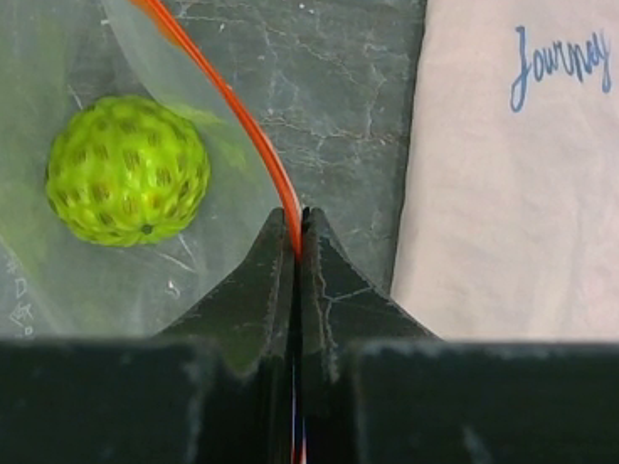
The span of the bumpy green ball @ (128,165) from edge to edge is 0.076 metres.
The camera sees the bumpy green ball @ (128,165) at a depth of 0.302 metres.
